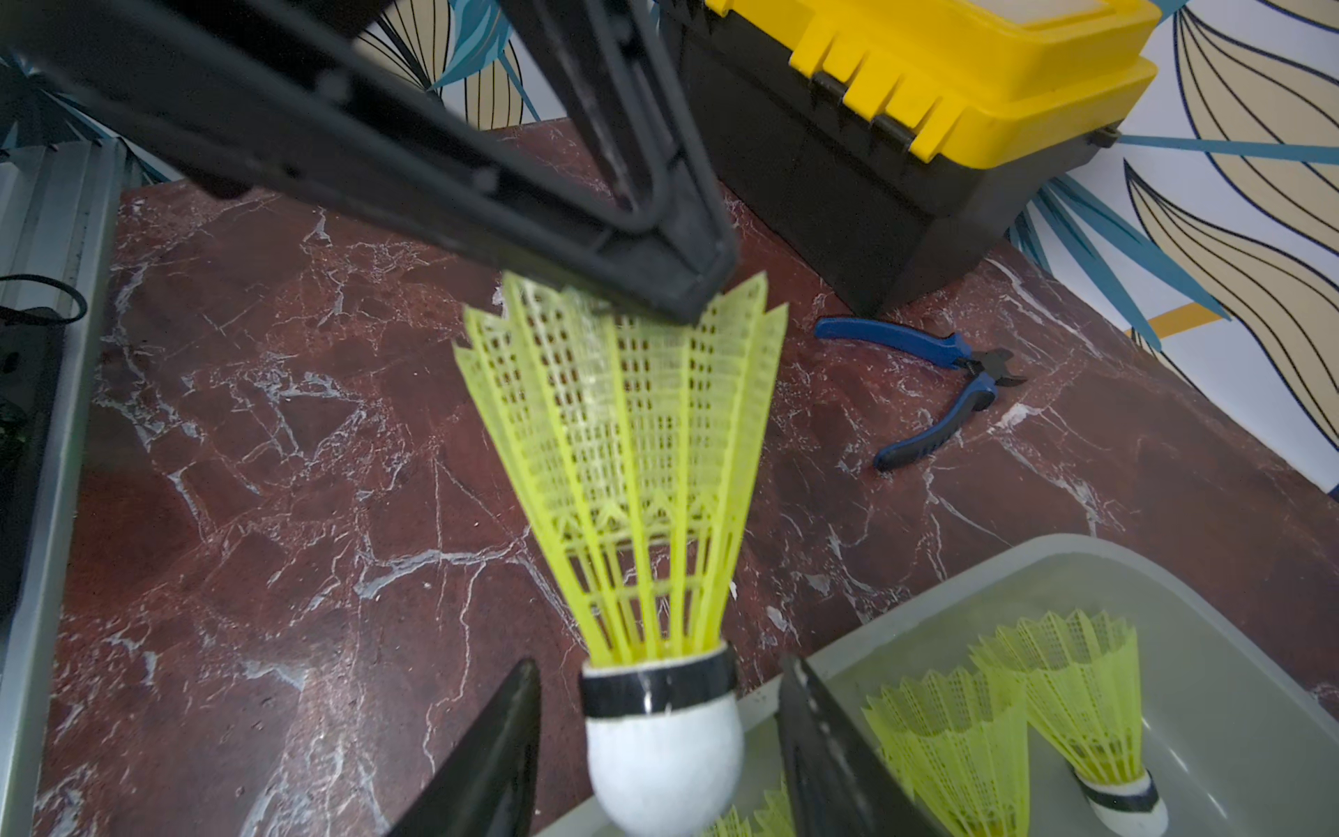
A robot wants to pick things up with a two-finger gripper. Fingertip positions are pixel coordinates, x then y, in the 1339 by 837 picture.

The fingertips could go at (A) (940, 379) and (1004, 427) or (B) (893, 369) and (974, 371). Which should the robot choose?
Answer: A

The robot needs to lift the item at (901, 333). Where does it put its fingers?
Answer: [[939, 390], [992, 429]]

